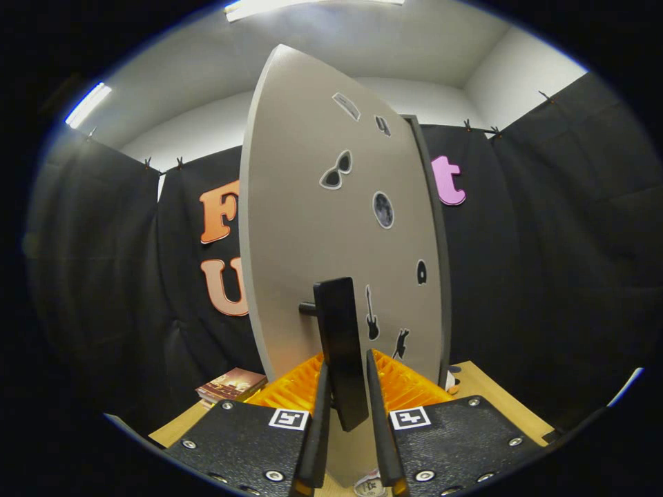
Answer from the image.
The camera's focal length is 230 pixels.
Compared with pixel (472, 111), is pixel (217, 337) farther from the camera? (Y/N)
N

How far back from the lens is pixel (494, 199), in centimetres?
77.1 centimeters

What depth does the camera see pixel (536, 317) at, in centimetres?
62.4 centimeters

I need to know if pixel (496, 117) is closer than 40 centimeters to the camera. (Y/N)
N

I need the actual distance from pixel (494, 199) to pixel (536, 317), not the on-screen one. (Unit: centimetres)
63.2 centimeters

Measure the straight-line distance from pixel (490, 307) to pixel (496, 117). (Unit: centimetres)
144.0 centimeters

